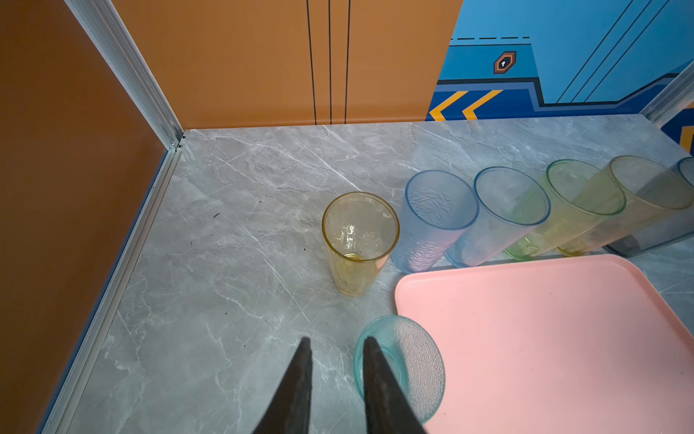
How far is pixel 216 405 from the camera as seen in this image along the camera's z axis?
28.5 cm

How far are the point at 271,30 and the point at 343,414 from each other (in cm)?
57.1

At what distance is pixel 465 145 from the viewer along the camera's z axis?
0.537m

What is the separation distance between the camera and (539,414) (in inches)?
11.08

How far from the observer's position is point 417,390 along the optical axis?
7.99 inches

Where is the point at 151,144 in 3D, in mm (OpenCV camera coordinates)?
(-407, -139, 527)

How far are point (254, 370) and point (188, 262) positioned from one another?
0.188 metres

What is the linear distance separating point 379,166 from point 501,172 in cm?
23.3

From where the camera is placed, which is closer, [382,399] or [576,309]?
[382,399]

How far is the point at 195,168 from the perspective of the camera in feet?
1.607

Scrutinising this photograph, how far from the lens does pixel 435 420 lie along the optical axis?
27.7 centimetres

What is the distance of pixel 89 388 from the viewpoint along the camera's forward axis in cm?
29.3

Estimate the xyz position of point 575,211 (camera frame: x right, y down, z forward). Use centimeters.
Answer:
(26.9, -0.2, 27.6)

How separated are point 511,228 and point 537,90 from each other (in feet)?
1.662

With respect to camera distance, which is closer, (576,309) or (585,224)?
(585,224)

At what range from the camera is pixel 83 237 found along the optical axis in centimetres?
36.5

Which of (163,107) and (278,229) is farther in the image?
(163,107)
